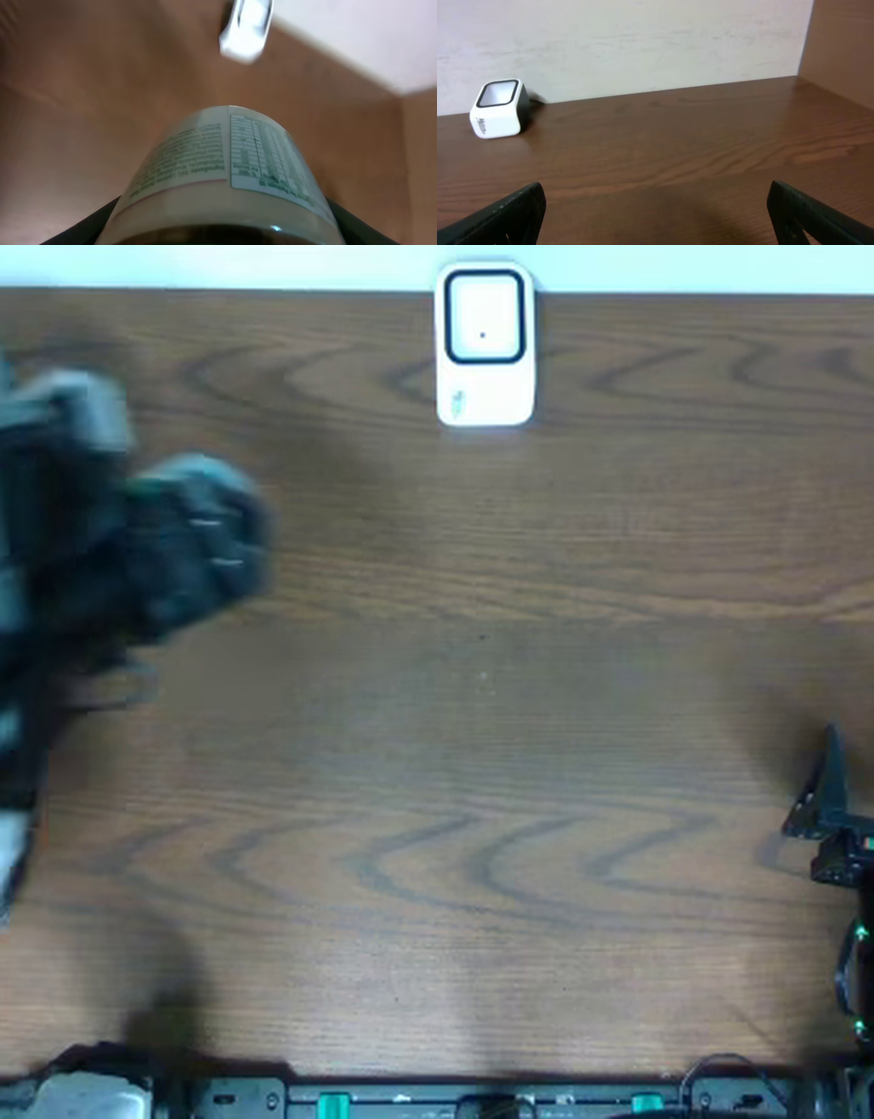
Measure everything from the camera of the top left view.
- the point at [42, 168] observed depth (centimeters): 31.7
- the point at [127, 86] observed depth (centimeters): 39.8
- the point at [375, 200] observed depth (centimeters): 71.2
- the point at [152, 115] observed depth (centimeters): 41.0
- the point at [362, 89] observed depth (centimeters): 80.2
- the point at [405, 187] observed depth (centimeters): 81.4
